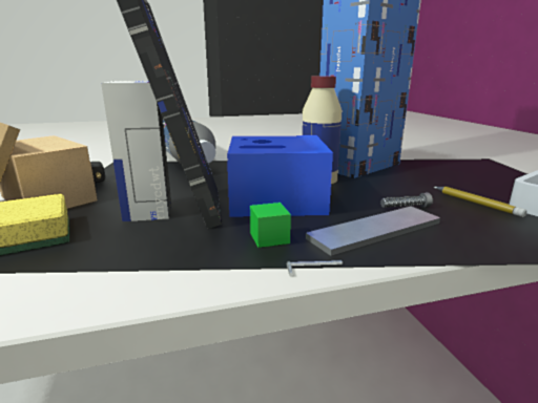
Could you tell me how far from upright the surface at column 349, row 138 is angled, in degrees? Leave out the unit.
0
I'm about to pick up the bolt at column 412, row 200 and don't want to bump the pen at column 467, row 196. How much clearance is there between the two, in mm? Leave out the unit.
49
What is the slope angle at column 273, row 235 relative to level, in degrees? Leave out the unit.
90
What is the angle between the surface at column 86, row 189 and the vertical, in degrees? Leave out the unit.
0
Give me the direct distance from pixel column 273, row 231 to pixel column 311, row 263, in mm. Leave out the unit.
45
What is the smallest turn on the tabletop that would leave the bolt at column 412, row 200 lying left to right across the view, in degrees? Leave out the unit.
11
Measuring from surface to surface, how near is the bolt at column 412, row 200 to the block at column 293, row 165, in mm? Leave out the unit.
58
